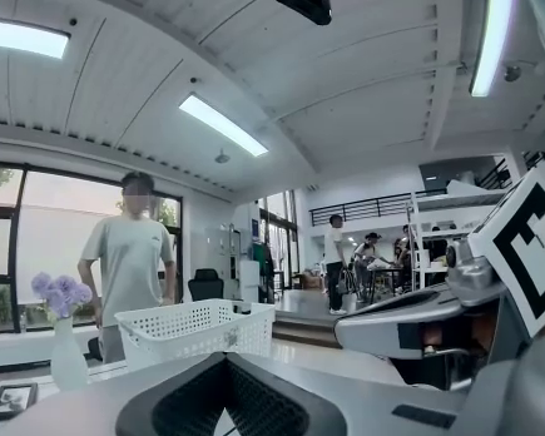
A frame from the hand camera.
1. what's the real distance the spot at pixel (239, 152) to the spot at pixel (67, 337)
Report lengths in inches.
That's roughly 118.7 inches.
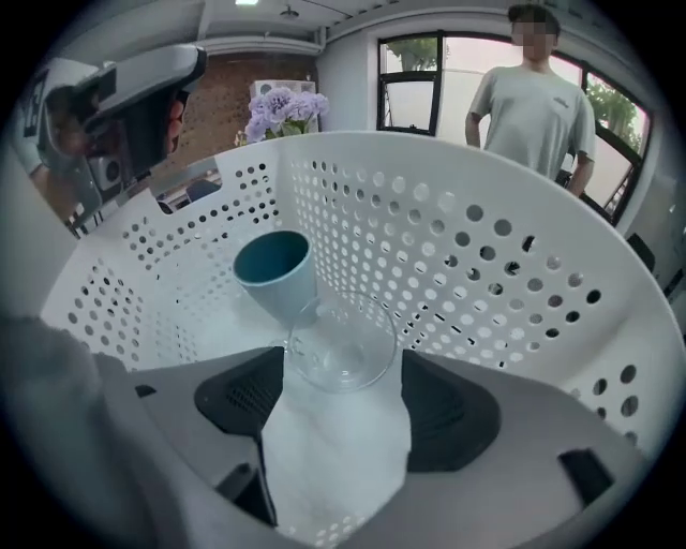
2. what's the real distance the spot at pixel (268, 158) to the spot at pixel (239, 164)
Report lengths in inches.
That's roughly 1.4 inches.
